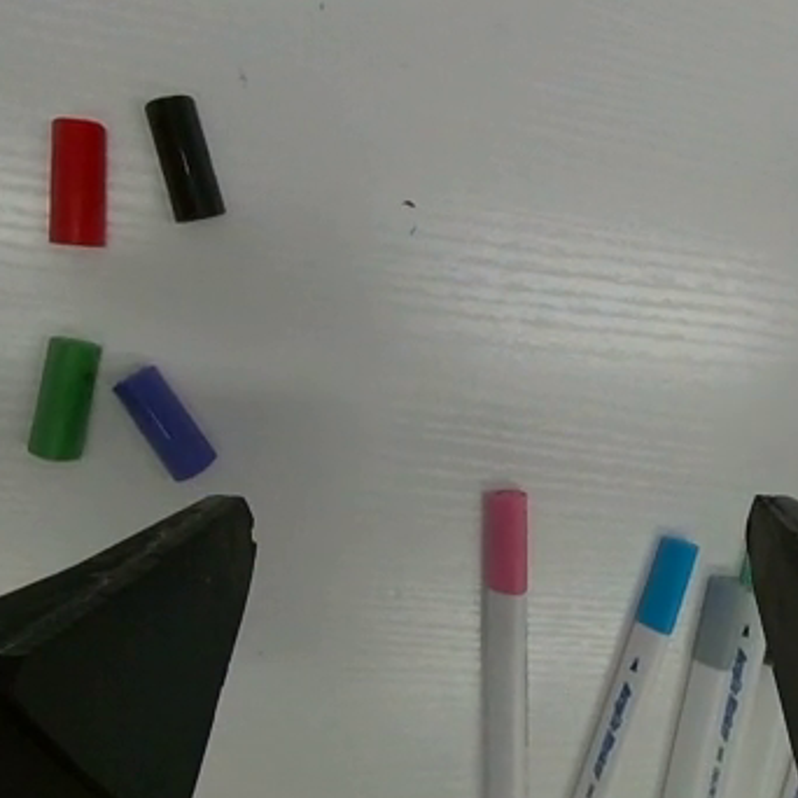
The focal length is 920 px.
What's the forward offset of the blue cap near (x=675, y=556) from the fingertips along the tool axis (centimeters)? Leave out the unit. -> 7.1
Measured only along the gripper's pointing direction, how far away from the fingertips is the red cap near (x=505, y=505) (centimeters)? Leave out the unit. -> 7.1
Is the blue cap near (x=675, y=556) sitting left or right of the fingertips? -> right
